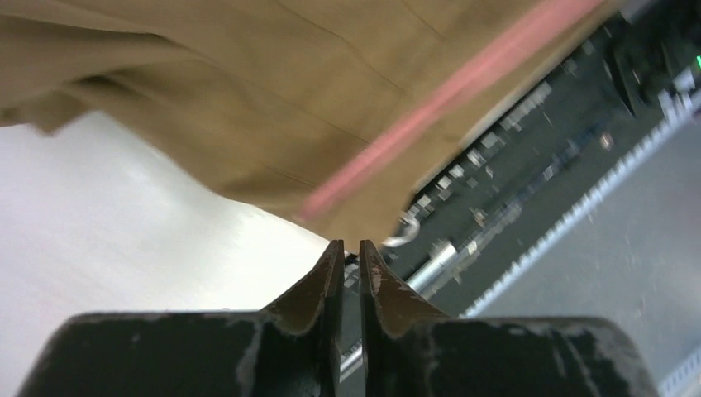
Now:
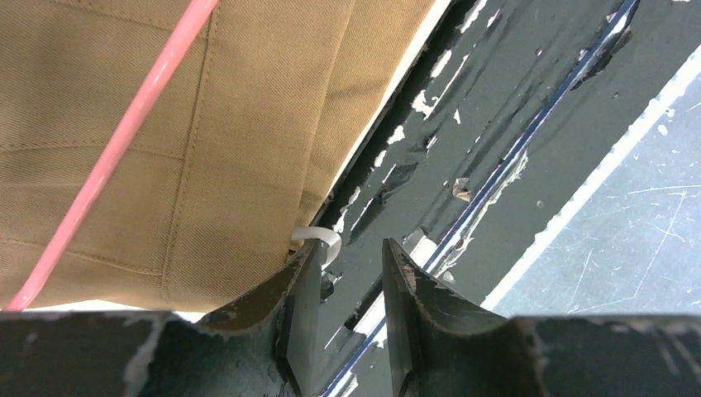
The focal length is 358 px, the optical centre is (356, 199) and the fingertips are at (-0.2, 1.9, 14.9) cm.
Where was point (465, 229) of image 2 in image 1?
[478, 245]
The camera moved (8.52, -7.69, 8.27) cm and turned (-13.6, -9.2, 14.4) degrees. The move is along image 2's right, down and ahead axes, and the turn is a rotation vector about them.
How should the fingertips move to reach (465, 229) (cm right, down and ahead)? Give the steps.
In image 1: (478, 245)
Lens distortion: small
Without the rotation = (478, 245) rotated by (13.6, 9.2, -14.4) degrees = (545, 118)
Shift in y = 118 - 229 = -111 px
Pixels from centre = 118 - 199 = -81 px
Depth = (focal length * move down - pixels from centre * move ahead) / shift = (358 * (-7.69) - (-81) * 8.27) / (-111) = (-2753.02 - (-669.87)) / (-111) = -2083.15 / (-111) = 18.8 cm
Right of the camera = (x - centre x) * depth / focal length = (465 - 356) * 18.8 / 358 = 5.7 cm
Down from the camera = (y - centre y) * depth / focal length = (229 - 199) * 18.8 / 358 = 1.6 cm
From the fingertips = (right, down, depth) - fingertips = (5.7, 1.6, 18.8) - (-0.2, 1.9, 14.9) = (5.9, -0.3, 3.9) cm
If I closed now, would that point be between the fingertips? no
